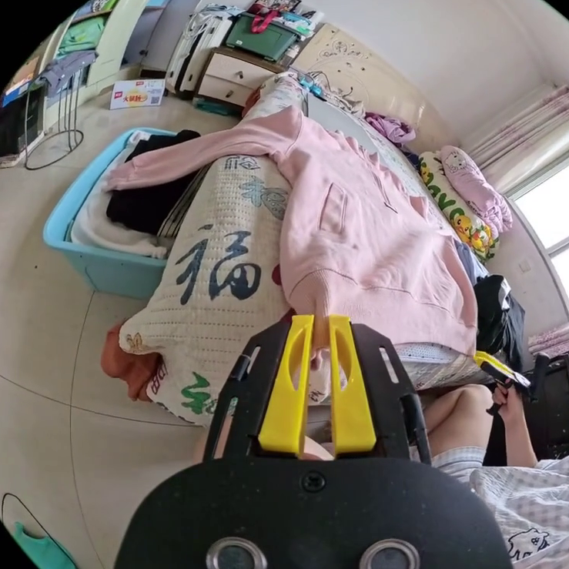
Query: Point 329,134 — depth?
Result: Around 534 millimeters.
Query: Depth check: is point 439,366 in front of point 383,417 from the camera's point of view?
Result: No.
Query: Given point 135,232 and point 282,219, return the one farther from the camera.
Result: Point 135,232.
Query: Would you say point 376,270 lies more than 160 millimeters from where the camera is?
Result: Yes.
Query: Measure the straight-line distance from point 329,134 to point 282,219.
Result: Around 442 millimeters.
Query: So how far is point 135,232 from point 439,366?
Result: Around 759 millimeters.
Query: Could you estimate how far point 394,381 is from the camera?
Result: Around 71 millimeters.
